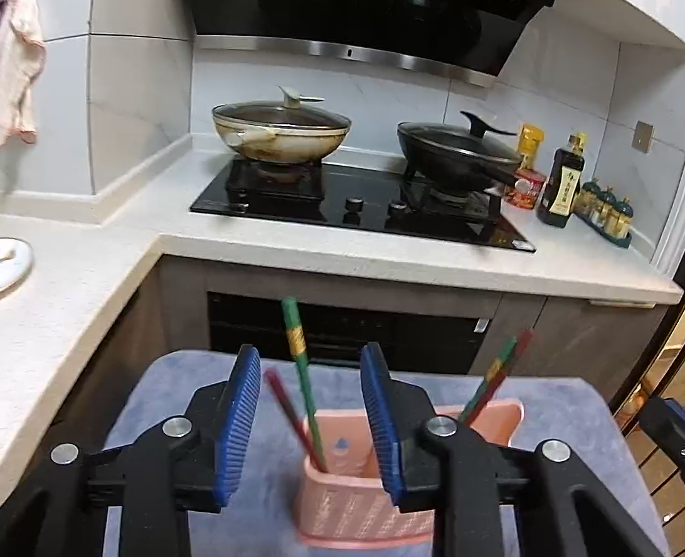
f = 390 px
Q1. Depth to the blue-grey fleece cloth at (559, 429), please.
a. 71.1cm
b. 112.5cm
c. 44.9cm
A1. c. 44.9cm

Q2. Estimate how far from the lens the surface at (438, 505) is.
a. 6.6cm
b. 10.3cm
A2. a. 6.6cm

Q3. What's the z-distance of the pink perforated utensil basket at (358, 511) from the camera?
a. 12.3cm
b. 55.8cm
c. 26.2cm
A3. c. 26.2cm

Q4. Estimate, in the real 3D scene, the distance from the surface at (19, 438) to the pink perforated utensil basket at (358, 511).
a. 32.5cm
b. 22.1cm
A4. a. 32.5cm

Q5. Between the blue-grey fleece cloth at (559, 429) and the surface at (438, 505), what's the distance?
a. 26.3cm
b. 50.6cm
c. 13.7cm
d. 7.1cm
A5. b. 50.6cm

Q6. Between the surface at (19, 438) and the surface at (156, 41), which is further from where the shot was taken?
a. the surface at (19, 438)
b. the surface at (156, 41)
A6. b. the surface at (156, 41)

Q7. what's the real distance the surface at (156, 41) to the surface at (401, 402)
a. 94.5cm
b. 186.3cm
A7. a. 94.5cm

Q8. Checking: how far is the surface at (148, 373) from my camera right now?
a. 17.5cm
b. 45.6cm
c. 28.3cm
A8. b. 45.6cm

